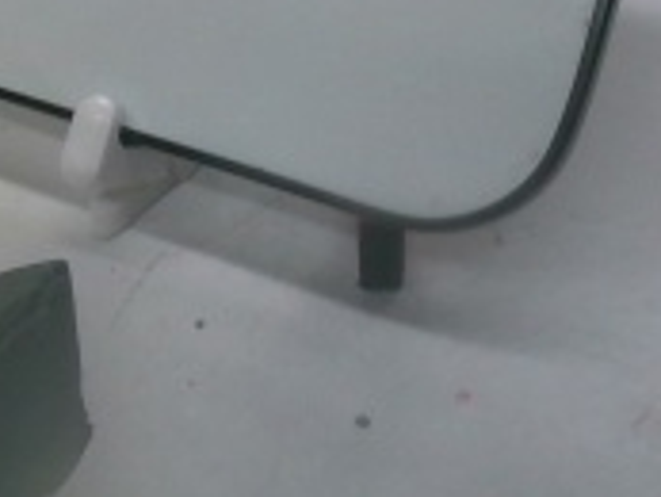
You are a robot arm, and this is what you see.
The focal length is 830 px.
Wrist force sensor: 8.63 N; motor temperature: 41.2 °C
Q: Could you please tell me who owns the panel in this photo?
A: Sorry, the photo can't show that.
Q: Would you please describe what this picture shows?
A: A pale panel with a dark rim and a rounded corner sits above a light, speckled surface, with a white clip on its edge, a short dark post beneath it and a dark grey-green shape at the lower left.
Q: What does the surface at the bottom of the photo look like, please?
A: Pale grey with a few small spots.
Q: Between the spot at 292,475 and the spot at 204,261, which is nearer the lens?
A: The spot at 292,475.
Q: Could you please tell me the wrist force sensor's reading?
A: It reads 8.63 N.
